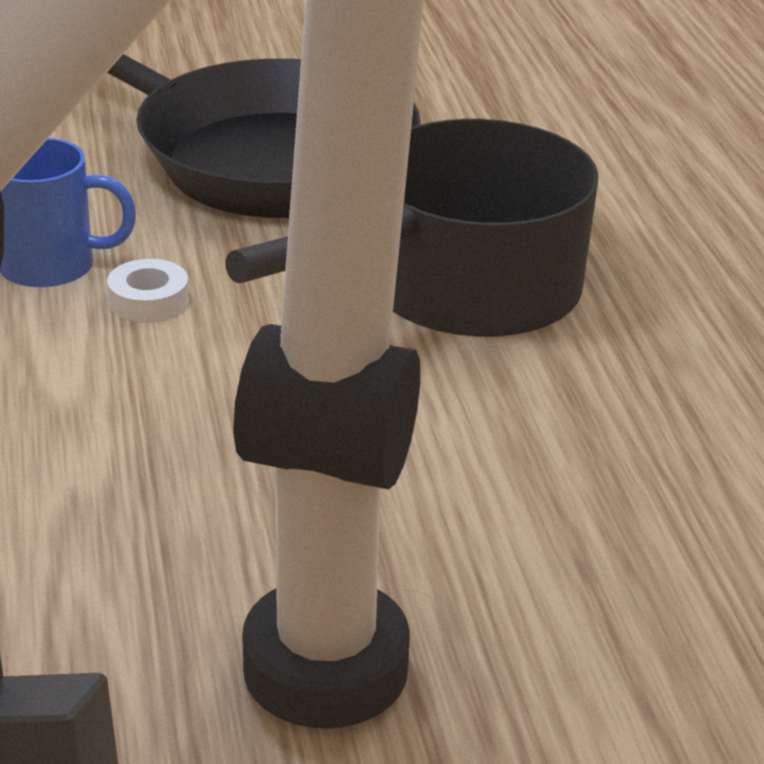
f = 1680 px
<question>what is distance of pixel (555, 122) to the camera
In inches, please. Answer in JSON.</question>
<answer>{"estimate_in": 60.1}</answer>
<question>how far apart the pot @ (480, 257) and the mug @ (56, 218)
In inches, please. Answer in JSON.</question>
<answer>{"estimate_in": 12.5}</answer>
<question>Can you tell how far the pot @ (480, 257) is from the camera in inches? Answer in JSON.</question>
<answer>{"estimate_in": 46.8}</answer>
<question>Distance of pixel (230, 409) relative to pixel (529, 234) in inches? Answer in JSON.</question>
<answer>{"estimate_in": 9.6}</answer>
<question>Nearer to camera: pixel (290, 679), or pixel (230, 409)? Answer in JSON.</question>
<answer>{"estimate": "pixel (290, 679)"}</answer>
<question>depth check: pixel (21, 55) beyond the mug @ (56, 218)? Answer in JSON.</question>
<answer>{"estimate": false}</answer>
